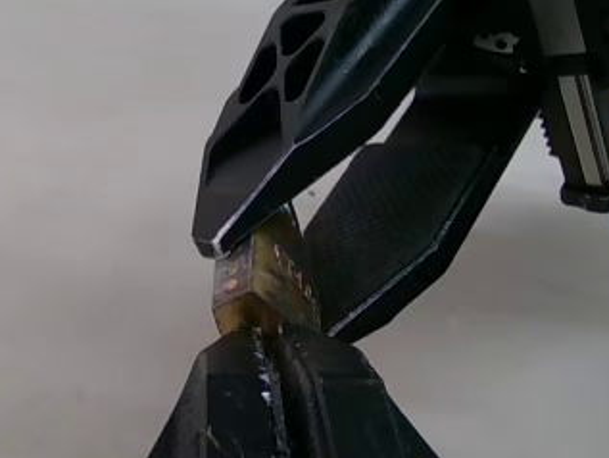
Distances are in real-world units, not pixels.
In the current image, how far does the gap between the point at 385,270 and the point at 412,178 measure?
0.023 metres

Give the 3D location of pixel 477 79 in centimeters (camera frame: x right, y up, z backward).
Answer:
(3.2, 2.8, -15.1)

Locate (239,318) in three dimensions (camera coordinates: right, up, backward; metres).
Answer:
(-0.008, -0.011, -0.096)

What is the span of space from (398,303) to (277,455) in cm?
6.4

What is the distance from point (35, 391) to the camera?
0.206m

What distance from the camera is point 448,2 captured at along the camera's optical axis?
125mm

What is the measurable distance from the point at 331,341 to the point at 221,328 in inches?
0.72

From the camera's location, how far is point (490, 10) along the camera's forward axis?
5.42 inches

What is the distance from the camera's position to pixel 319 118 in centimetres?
10.8

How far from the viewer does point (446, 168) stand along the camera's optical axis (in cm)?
14.1

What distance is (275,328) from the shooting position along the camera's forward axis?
3.78 inches

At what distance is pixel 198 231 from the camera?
4.19 inches

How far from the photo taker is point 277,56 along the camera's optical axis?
0.125 meters

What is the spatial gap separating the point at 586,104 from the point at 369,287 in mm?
55

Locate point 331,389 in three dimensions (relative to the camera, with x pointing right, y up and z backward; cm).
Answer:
(0.3, -1.5, -7.3)

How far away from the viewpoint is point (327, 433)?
68mm
